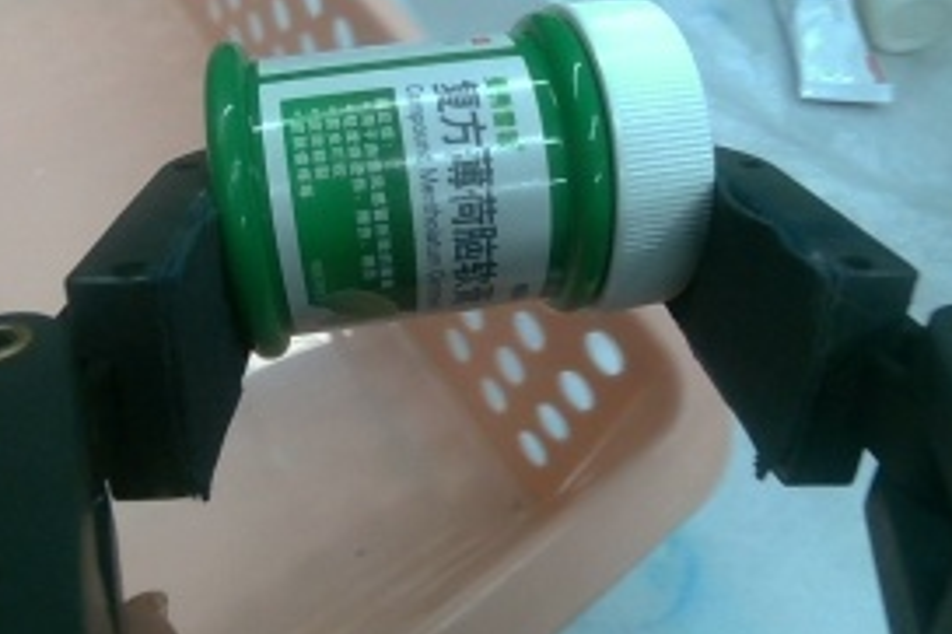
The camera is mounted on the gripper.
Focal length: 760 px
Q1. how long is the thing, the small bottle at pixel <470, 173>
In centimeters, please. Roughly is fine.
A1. 6 cm

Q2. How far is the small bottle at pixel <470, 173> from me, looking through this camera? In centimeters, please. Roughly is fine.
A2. 8 cm

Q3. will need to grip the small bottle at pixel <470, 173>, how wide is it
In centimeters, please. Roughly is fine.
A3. 3 cm

